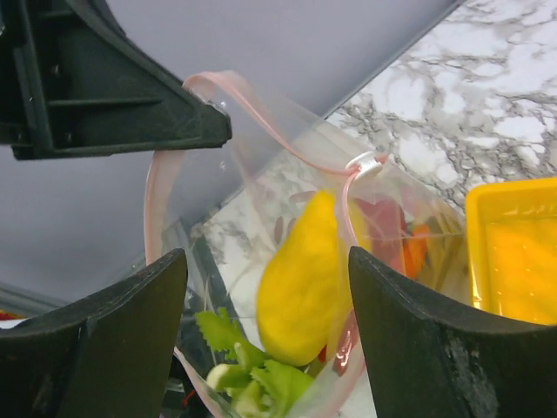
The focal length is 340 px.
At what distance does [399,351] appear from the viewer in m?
0.085

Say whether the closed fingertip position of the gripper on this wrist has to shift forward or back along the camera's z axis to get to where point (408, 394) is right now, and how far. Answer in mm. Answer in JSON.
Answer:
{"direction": "back", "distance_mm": 69}

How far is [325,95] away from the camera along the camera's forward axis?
659mm

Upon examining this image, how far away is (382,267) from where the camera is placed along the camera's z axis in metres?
0.113

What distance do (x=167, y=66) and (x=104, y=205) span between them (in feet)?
0.884

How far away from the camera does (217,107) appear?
0.561 ft

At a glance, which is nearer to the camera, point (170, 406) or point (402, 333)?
point (402, 333)

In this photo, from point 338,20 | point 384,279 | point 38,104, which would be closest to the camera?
point 384,279

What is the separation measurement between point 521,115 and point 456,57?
0.536 ft

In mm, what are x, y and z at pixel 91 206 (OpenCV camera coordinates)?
(-334, -7, 600)

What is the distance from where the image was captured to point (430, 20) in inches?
26.04

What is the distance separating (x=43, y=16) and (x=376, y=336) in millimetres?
189

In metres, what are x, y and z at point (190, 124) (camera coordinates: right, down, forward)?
(-0.044, -0.042, 0.166)

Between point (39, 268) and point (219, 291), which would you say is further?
point (39, 268)

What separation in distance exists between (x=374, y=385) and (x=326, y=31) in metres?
0.604

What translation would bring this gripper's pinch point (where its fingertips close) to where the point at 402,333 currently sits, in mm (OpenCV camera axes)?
(36, 10, -65)

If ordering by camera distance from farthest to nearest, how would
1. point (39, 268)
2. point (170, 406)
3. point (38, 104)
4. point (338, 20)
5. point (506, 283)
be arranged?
point (39, 268)
point (338, 20)
point (170, 406)
point (506, 283)
point (38, 104)

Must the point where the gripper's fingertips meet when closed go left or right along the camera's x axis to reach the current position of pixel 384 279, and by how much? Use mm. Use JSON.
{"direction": "right", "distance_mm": 37}

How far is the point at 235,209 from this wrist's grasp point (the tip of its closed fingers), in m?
0.482

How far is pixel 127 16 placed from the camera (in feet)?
1.508

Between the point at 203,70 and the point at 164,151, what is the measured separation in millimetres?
419

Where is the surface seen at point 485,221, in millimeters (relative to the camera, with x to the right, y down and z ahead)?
(227, 12, 377)

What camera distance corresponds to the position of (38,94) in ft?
0.489

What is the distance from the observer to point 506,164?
41.4 centimetres

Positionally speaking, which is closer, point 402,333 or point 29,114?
point 402,333

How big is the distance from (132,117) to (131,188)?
486mm

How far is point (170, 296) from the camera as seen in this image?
12.4 centimetres
